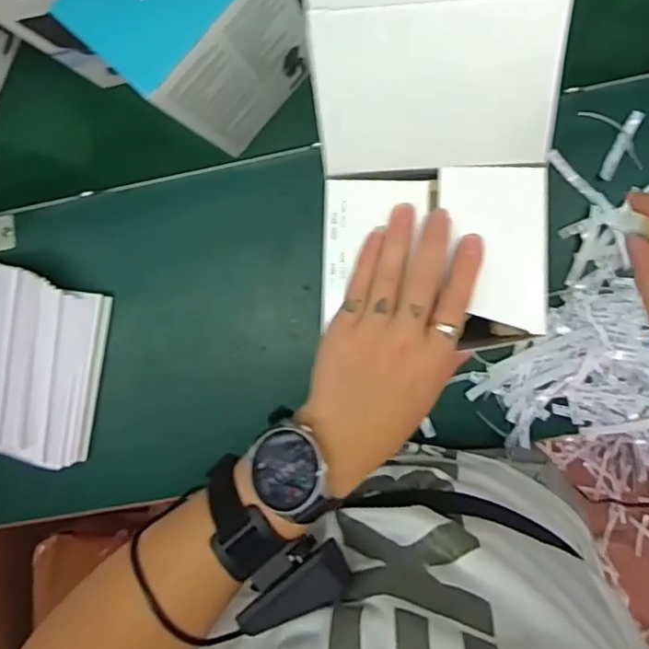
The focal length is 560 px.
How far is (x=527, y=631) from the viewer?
34.7 cm

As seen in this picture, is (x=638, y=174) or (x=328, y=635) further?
(x=638, y=174)

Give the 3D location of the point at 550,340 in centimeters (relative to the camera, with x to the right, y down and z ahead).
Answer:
(23.3, 0.9, 59.0)

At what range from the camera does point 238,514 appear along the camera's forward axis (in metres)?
0.363

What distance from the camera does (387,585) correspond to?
0.373m

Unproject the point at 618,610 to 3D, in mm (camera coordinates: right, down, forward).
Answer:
(206, 191, 440)

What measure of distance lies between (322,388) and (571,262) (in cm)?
35.4

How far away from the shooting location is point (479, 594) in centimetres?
36.7

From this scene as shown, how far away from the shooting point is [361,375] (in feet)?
1.165

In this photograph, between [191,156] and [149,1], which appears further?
[191,156]

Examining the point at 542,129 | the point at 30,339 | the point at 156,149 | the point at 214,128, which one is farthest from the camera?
the point at 156,149

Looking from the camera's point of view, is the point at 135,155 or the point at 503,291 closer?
the point at 503,291

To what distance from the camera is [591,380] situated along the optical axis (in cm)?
58.3

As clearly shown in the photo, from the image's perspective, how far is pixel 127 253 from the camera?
67.5 centimetres

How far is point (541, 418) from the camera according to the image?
1.957 ft

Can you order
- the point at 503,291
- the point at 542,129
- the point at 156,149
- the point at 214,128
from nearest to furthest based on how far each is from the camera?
the point at 542,129 < the point at 503,291 < the point at 214,128 < the point at 156,149

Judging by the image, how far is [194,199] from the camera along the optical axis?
0.650m

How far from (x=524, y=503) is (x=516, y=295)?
19.8 centimetres

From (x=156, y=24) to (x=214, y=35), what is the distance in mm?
44

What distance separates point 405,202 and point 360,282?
6.2cm

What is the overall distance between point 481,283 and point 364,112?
0.137 metres

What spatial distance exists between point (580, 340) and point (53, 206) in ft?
1.984

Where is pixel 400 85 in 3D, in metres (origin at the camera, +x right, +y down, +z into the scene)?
(0.048, -0.151, 0.328)
